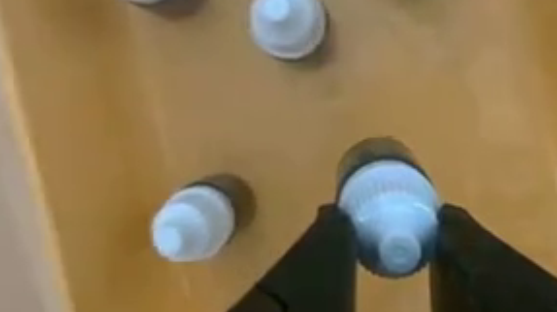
(1) Please tell me the depth of the point at (x=26, y=86) as seen from the camera. Tell me briefly.
Solution: 14.4 centimetres, roughly.
(2) Please tell me the depth of the point at (x=526, y=59) as seen from the camera. Tell me briefly.
Solution: 16.7 centimetres, roughly.
(3) Please tell me the depth of the white-capped bottle @ (x=383, y=212) as seen from the camera. Tell me briefly.
Solution: 9.7 centimetres, roughly.
(4) Please tell me the depth of the point at (x=262, y=187) as seen from the camera. Tell me briefly.
Solution: 18.3 centimetres, roughly.
